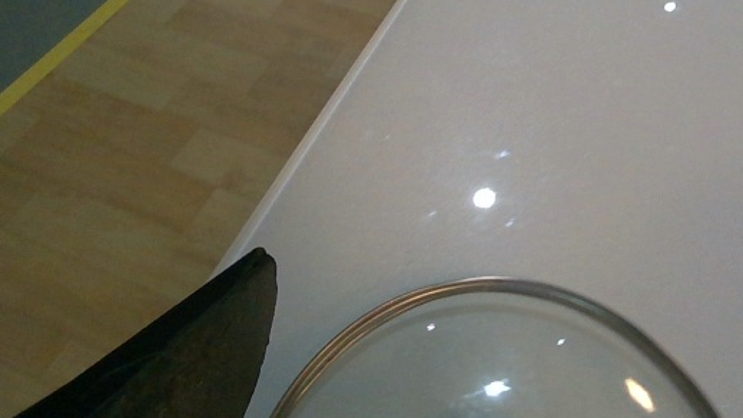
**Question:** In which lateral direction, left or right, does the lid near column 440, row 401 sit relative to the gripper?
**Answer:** left

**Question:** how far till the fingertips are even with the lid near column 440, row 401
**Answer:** 10.9cm

